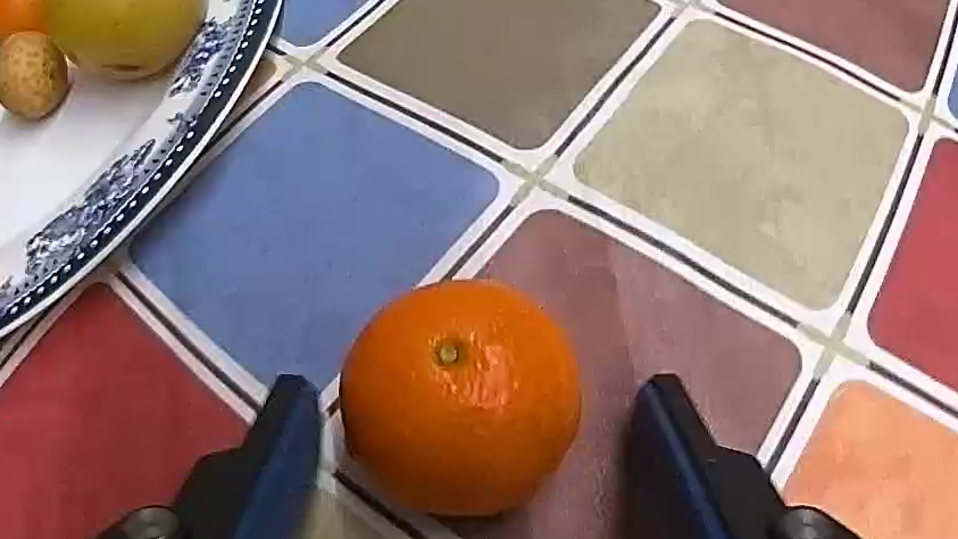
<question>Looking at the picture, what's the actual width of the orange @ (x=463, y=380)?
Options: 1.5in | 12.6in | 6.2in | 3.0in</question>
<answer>1.5in</answer>
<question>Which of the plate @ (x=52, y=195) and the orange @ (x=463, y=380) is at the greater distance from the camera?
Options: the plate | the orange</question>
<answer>the plate</answer>
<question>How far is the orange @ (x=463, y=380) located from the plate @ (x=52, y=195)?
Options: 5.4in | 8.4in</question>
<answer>5.4in</answer>
